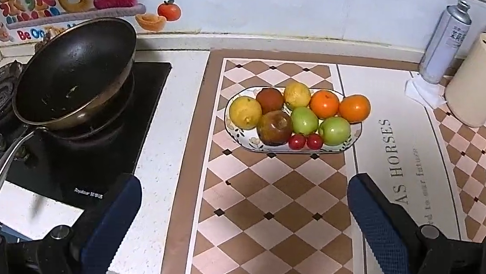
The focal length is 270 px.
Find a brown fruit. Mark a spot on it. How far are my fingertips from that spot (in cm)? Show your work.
Where the fingertips would meet: pixel (242, 168), depth ≈ 13.1 cm
Brown fruit: pixel (274, 128), depth ≈ 46.5 cm
Forward = object depth - fingertip depth = 46.5 - 13.1 = 33.4 cm
Right of the fingertips ≈ 5.5 cm
Down from the fingertips ≈ 1.8 cm
Straight-line distance = √(forward² + right² + down²) = √(33.4² + 5.5² + 1.8²) = 33.9 cm
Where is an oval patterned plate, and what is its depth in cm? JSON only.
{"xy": [246, 138], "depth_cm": 51.6}
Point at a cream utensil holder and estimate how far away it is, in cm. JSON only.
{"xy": [465, 102], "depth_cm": 50.1}
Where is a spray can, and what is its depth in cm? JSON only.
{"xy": [455, 21], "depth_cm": 47.5}
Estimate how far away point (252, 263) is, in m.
0.368
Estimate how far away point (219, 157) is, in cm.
50.0
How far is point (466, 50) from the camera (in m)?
0.611
